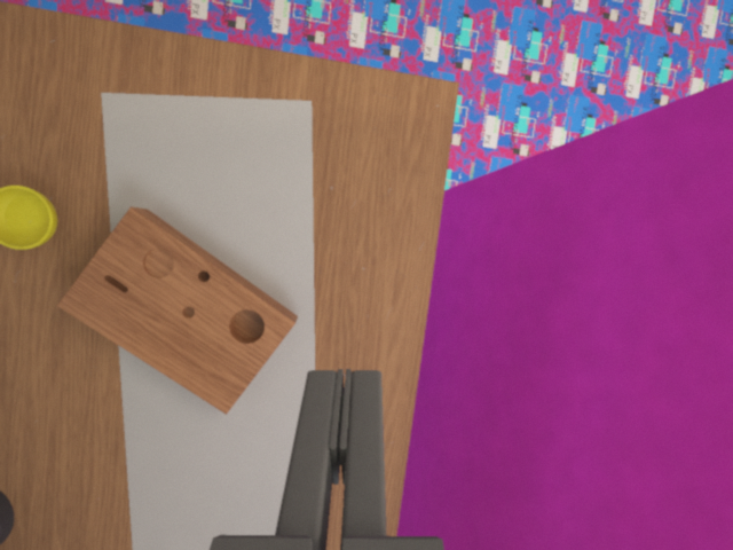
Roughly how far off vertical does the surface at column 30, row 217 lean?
approximately 90°

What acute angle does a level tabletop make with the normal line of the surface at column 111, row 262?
approximately 90°

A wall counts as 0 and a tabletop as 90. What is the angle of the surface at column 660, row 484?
approximately 0°

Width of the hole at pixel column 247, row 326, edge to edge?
approximately 36 millimetres

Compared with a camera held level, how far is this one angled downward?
approximately 82°

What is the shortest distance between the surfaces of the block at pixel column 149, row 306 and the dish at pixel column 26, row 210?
approximately 52 millimetres

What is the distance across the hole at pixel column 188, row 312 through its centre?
approximately 12 millimetres

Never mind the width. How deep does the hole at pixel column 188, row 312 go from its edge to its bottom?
approximately 7 millimetres

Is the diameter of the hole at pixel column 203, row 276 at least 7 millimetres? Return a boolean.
true

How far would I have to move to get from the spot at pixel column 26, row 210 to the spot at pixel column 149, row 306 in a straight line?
approximately 163 millimetres

